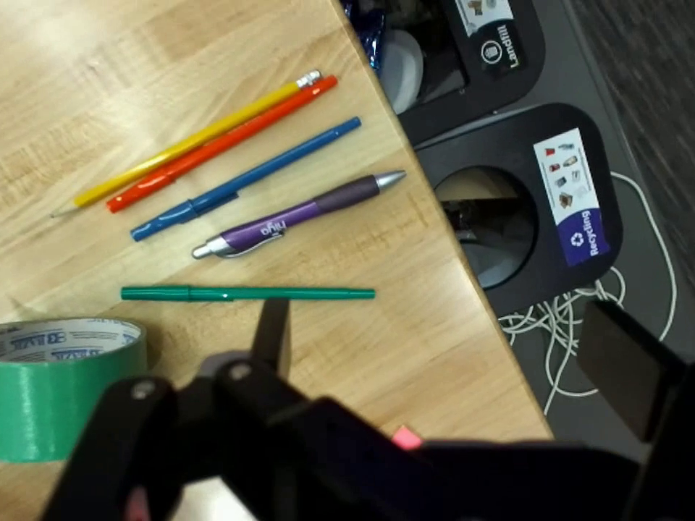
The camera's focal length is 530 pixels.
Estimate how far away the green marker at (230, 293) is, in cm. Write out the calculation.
Actual size ≈ 15.3 cm
Opposite edges: (120, 293), (375, 293)
Apparent size = 375 − 120 = 255 px
Depth = focal length × actual size / apparent size = 530 × 15.3 / 255 = 31.8 cm
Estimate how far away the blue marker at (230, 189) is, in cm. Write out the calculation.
Actual size ≈ 15.0 cm
Opposite edges: (132, 238), (361, 124)
Apparent size = √((361 − 132)² + (238 − 124)²) = 256 px
Depth = focal length × actual size / apparent size = 530 × 15.0 / 256 = 31.1 cm
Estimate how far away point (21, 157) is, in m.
0.300
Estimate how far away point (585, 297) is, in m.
1.407
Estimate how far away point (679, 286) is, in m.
1.457
